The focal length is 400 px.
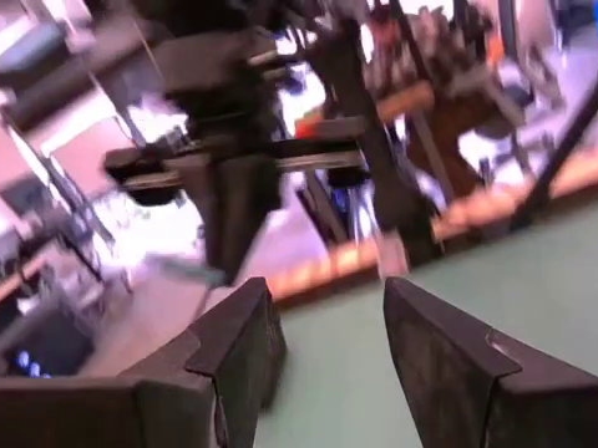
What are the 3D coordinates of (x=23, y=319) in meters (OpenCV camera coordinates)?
(-2.085, 0.720, 2.957)

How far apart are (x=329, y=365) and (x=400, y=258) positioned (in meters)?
0.223

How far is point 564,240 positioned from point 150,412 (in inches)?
26.37

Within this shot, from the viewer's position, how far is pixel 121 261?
390.4 centimetres

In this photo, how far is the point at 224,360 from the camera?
6.3 cm

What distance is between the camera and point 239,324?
0.077 m

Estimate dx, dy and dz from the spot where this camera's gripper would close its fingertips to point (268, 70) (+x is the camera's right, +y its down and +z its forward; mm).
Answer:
(-26, -113, 135)

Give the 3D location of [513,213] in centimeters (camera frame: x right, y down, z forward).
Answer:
(34.9, -1.7, 66.2)

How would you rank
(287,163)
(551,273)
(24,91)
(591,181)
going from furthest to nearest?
(24,91), (591,181), (551,273), (287,163)

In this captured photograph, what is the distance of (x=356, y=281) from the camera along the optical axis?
73.9 centimetres

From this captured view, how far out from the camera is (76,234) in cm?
367.9

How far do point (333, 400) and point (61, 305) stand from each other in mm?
3396

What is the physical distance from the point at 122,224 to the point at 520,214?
151.22 inches

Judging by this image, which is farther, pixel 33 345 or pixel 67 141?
pixel 67 141

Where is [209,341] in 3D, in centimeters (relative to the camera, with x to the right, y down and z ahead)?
(-1.6, 2.1, 7.0)

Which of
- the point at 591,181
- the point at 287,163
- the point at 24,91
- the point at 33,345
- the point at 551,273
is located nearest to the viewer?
the point at 287,163

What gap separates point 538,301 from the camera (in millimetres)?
511

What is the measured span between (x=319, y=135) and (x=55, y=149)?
13.587 feet

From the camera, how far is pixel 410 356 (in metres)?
0.088

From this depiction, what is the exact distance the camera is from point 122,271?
3899 mm

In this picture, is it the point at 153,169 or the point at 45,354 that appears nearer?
the point at 153,169

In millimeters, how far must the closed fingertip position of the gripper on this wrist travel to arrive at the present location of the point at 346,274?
651

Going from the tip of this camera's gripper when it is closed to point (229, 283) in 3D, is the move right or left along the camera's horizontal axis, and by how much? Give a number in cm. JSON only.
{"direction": "left", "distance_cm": 5.1}

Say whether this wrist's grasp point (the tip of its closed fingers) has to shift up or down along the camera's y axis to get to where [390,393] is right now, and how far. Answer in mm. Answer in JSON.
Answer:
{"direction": "down", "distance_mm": 193}

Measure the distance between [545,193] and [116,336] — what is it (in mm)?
3390

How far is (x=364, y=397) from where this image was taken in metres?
0.517

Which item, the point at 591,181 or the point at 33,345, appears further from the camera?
the point at 33,345
